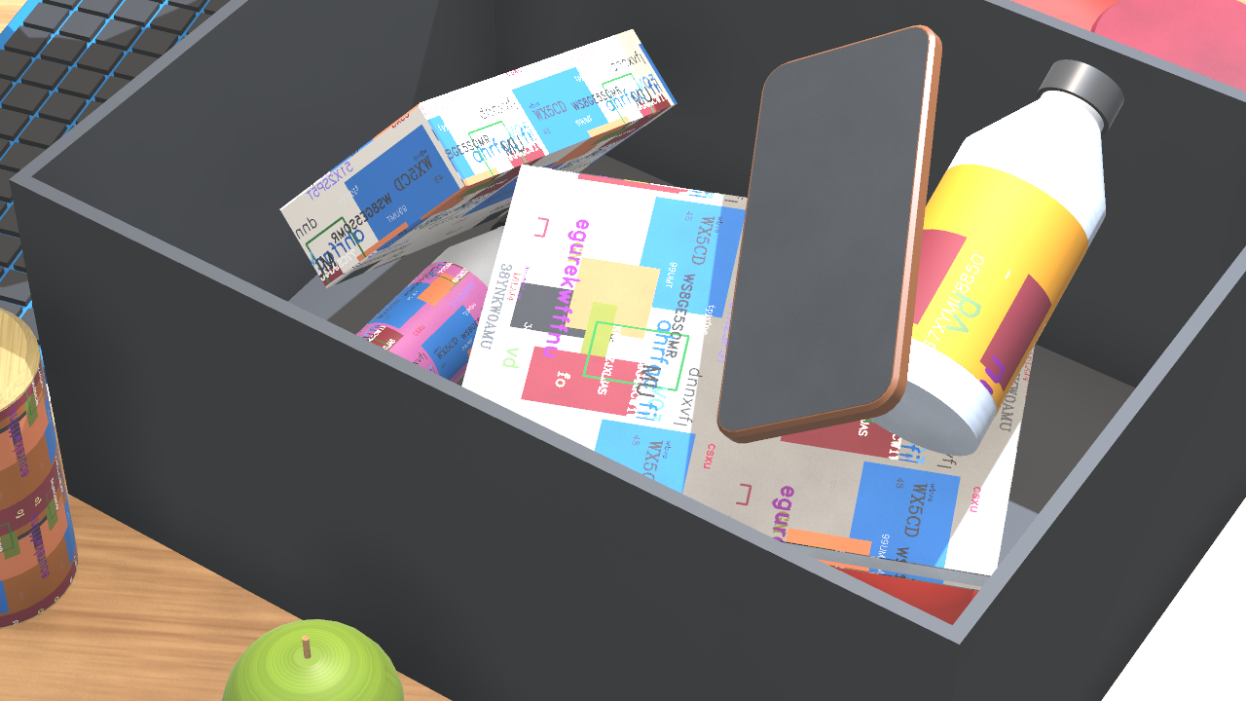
Find the depth of the phone near <831, 239>. Measure in inches. Answer in a sentence.
The phone near <831, 239> is at a depth of 43.0 inches.
Quick sanity check: the bottle near <1002, 255> more than 90 inches out from the camera?
no
Which sits closer to the camera, the spot at <643, 253> or the spot at <105, 54>, in this frame? Answer in a sentence.
Between the spot at <643, 253> and the spot at <105, 54>, the one that comes first in depth is the spot at <643, 253>.
How far is the box near <474, 155> to the spot at <792, 72>? Measure in inches. Answer in a sentence.
The direct distance between the box near <474, 155> and the spot at <792, 72> works out to 5.0 inches.
